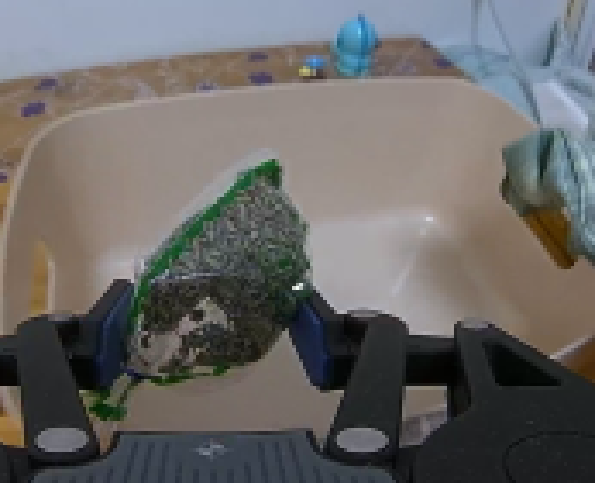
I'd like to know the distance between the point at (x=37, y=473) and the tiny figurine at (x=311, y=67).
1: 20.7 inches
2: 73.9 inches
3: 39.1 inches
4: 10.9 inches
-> 1
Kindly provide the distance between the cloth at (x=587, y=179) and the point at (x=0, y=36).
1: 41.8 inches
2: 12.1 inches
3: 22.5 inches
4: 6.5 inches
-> 3
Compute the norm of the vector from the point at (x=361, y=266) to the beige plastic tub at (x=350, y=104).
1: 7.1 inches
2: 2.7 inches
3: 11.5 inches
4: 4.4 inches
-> 4
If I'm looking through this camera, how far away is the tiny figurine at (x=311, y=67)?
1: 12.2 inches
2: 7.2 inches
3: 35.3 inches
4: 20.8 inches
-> 4
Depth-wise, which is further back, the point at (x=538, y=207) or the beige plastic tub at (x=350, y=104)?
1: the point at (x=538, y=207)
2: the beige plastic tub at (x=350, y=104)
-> 2
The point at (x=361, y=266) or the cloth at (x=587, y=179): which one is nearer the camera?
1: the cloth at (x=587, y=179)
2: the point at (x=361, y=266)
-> 1
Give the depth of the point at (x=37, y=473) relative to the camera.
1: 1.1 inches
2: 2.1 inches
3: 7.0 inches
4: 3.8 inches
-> 2
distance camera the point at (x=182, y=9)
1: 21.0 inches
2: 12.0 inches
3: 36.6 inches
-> 1
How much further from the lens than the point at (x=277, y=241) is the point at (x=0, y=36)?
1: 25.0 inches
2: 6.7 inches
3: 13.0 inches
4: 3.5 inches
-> 3
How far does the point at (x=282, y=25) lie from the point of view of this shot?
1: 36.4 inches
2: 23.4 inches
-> 2
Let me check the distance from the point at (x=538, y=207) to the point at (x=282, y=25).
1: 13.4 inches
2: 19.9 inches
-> 2
